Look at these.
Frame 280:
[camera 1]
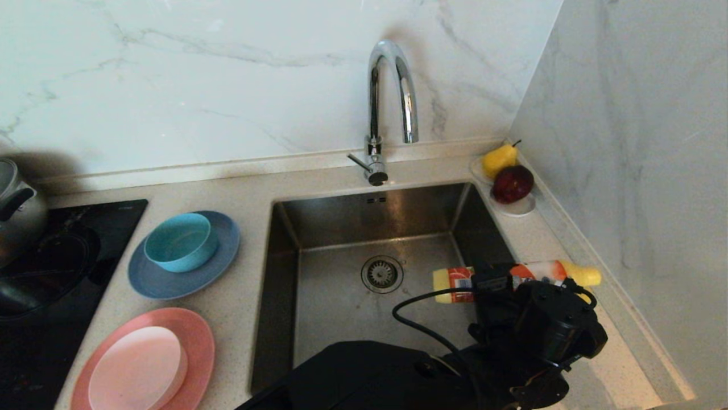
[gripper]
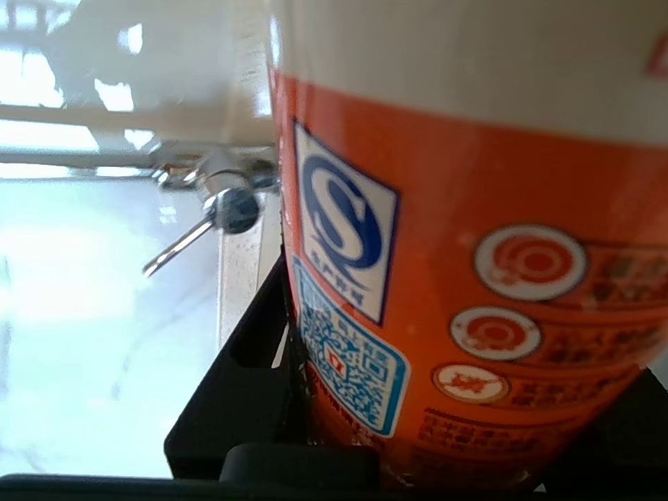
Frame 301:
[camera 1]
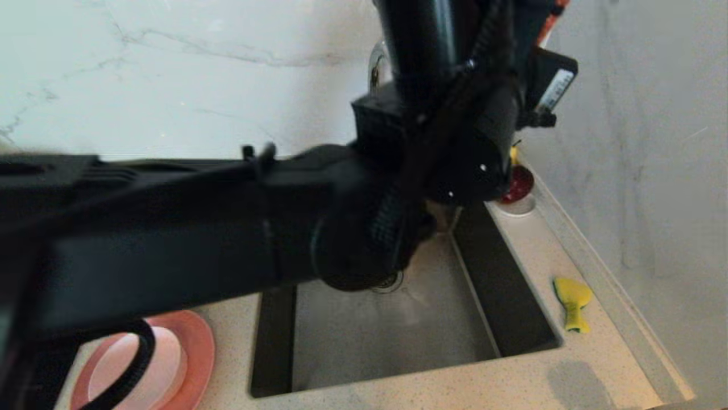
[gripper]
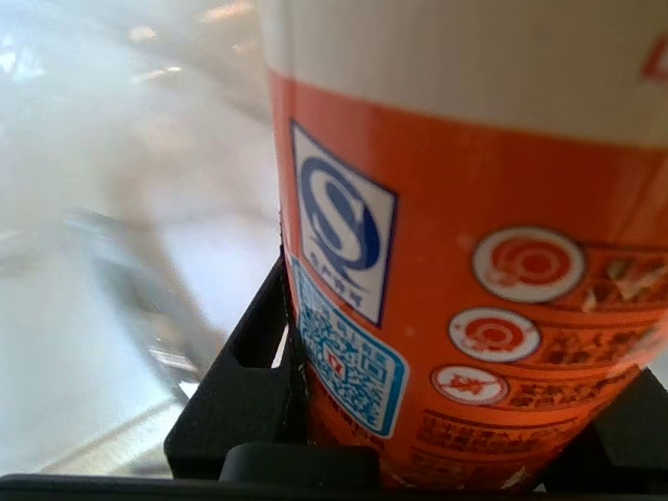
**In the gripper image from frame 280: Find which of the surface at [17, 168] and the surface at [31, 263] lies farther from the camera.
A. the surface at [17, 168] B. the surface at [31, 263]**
B

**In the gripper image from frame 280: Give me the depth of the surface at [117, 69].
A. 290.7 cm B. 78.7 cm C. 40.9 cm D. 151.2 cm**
C

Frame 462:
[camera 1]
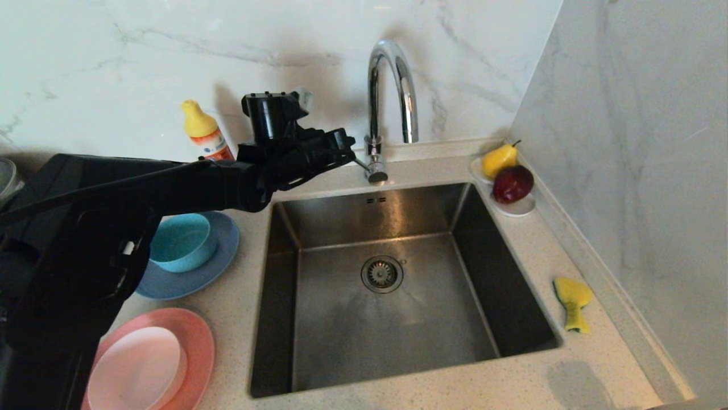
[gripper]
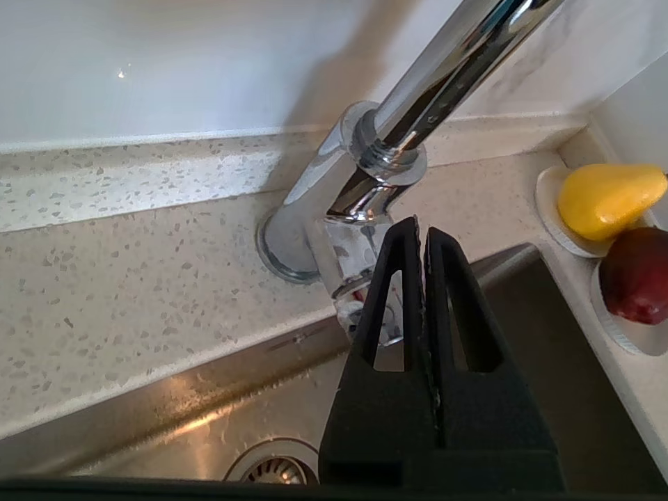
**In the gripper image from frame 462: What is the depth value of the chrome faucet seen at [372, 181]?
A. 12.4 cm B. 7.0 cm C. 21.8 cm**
C

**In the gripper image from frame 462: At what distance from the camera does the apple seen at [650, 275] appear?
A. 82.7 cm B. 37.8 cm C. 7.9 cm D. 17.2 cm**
B

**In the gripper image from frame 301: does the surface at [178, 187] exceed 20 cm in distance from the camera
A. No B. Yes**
B

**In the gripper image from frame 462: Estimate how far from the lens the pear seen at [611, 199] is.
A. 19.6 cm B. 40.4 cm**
B

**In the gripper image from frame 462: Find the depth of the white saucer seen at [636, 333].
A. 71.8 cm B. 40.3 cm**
B

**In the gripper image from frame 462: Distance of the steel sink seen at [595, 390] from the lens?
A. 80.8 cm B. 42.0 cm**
B

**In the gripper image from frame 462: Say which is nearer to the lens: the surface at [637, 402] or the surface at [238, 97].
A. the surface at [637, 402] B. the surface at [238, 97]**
B

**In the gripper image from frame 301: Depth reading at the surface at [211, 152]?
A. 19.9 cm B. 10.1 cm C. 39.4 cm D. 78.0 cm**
C

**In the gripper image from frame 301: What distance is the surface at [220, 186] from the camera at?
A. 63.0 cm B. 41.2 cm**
B

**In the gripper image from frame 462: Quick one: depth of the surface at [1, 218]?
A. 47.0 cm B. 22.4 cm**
B

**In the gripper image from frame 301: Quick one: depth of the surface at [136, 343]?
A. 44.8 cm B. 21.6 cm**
A

